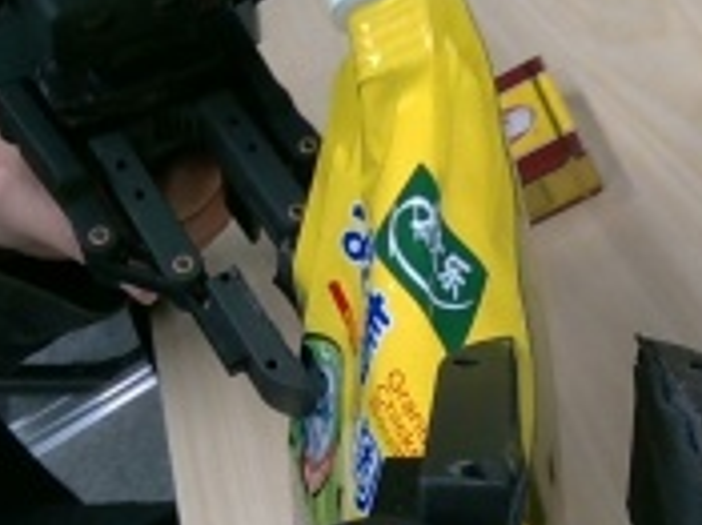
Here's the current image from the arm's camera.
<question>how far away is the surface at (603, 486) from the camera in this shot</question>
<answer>0.246 meters.</answer>
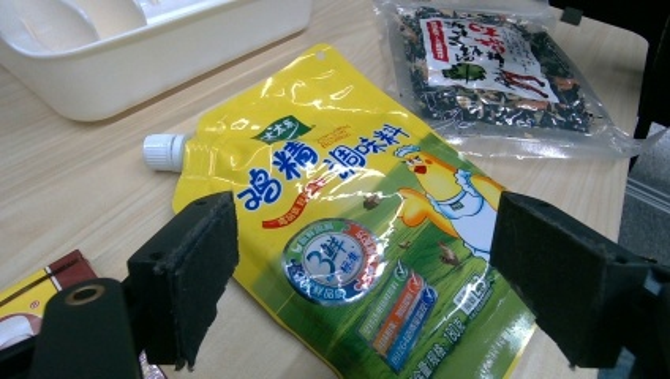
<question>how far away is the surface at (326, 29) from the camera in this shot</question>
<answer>0.323 meters.</answer>
